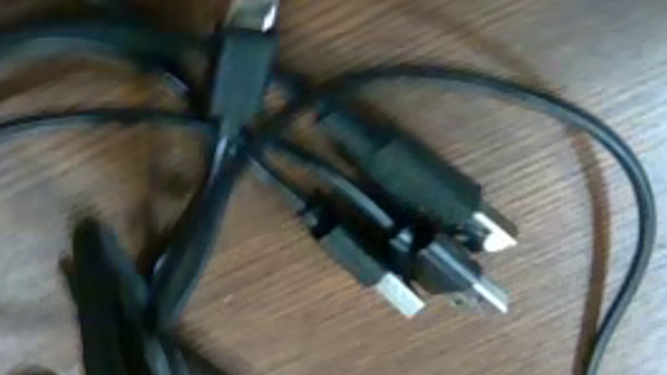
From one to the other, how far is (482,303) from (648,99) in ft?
0.19

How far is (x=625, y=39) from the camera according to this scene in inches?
6.58

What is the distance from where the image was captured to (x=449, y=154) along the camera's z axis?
6.84 inches

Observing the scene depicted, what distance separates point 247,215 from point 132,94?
0.04 metres

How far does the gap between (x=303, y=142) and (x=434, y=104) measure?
0.091 feet

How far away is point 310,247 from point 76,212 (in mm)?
50

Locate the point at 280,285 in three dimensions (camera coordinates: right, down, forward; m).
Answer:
(-0.012, 0.022, 0.183)

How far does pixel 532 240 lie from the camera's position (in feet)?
0.62

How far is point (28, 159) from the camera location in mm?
156

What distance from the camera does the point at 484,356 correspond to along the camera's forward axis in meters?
0.21

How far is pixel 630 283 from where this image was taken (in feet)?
0.66

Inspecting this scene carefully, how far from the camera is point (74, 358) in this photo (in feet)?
0.60

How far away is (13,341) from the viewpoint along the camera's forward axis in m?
0.18

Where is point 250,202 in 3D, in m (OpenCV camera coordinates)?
(-0.017, 0.003, 0.170)

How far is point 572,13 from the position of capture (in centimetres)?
16.2

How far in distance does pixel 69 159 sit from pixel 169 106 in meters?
0.02

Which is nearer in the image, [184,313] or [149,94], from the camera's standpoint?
[149,94]

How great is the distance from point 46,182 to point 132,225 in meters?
0.02

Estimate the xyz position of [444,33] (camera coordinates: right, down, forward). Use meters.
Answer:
(0.022, -0.030, 0.159)
